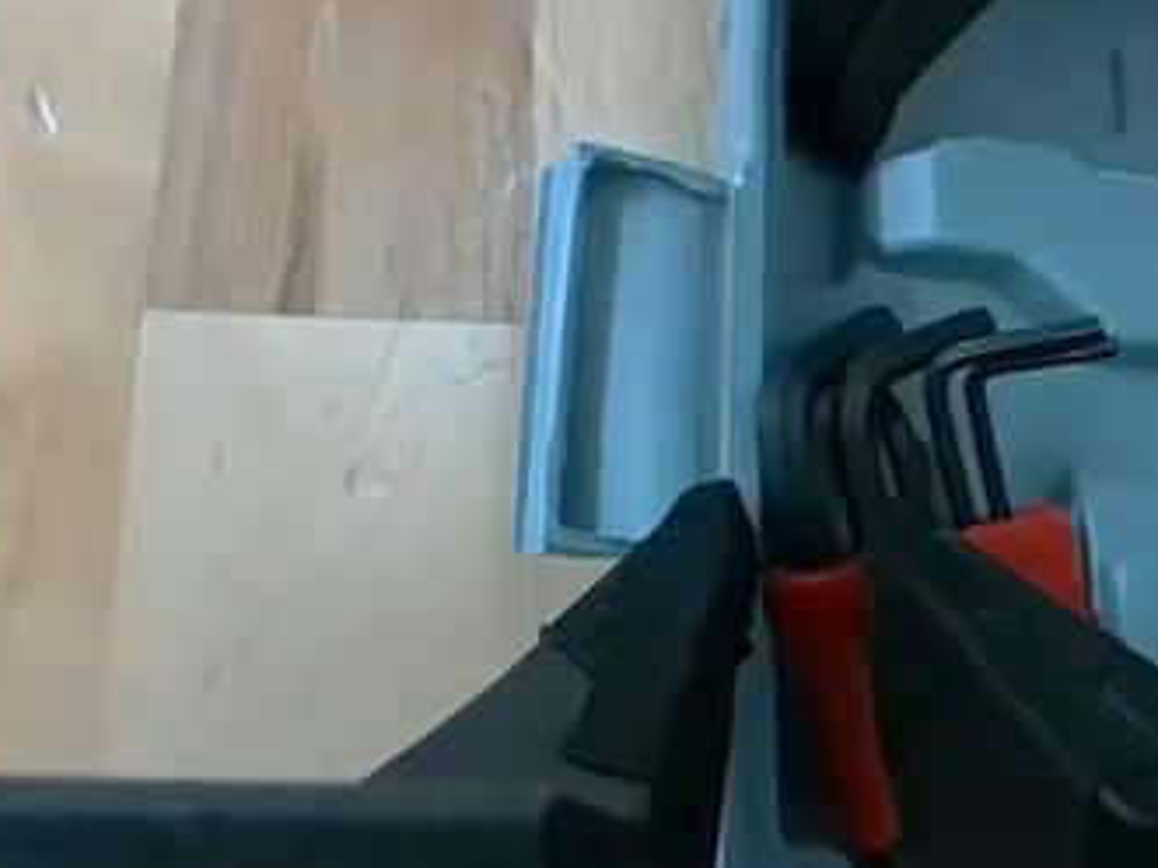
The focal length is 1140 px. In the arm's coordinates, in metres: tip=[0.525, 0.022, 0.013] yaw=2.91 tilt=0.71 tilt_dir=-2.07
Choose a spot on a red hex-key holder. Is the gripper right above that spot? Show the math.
Red hex-key holder: at (837, 694)
Where the gripper would land: (793, 550)
Gap right in the picture ≈ 0.003 m
Gap up in the picture ≈ -0.014 m
Picture right, in the arm's axes = (cos(yaw), sin(yaw)) = (cos(2.91), sin(2.91)) = (-0.973, 0.230)
Picture up, in the arm's axes = (-sin(yaw), cos(yaw)) = (-0.230, -0.973)
Move = gap right × picture right + gap up × picture up = 0.003 × (-0.973, 0.230) + (-0.014) × (-0.230, -0.973) = (0.000, 0.014) m
Goal = tip + move = (0.525, 0.022) + (0.000, 0.014) = (0.525, 0.036) m
Length of the move = √(0.000² + 0.014²) = 0.014 m
Lined up (within 0.02 m)? 0.014 < 0.02, so yes
